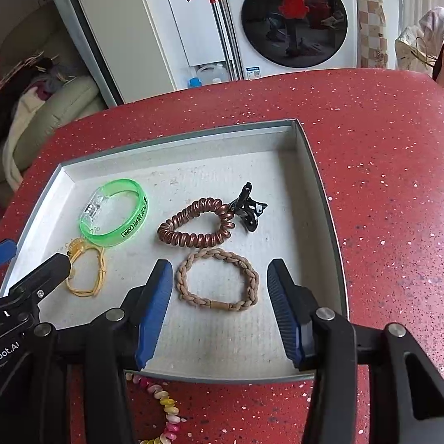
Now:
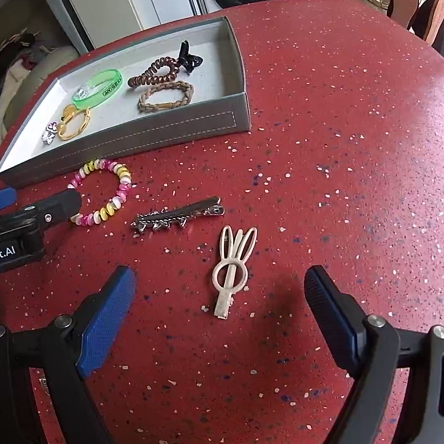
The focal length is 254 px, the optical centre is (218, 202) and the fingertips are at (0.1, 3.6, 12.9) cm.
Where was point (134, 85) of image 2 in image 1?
[166, 240]
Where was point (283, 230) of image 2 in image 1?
out of view
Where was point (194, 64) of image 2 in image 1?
[256, 216]
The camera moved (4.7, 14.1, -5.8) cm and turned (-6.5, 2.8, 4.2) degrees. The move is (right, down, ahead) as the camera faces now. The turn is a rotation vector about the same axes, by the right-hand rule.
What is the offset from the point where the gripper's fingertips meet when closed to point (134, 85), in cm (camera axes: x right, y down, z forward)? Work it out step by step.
Same point in image 1: (166, 240)
Lens distortion: too large to triangulate
Depth ~ 25.4 cm
Right of the camera ~ -9.5 cm
Down from the camera ~ -13.2 cm
Offset = (right, down, depth) - fingertips = (-9.5, -13.2, 25.4) - (0.1, 3.6, 12.9) = (-9.6, -16.8, 12.5) cm
Is that point where the fingertips would close? no
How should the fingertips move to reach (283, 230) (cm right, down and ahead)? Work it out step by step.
Same point in image 1: out of view, so can't triangulate
Depth ~ 14.5 cm
Right of the camera = (x - centre x) * depth / focal length = (283 - 218) * 14.5 / 254 = 3.7 cm
Down from the camera = (y - centre y) * depth / focal length = (230 - 202) * 14.5 / 254 = 1.6 cm
Offset = (right, down, depth) - fingertips = (3.7, 1.6, 14.5) - (0.1, 3.6, 12.9) = (3.6, -2.0, 1.6) cm
Is that point where the fingertips would close? no
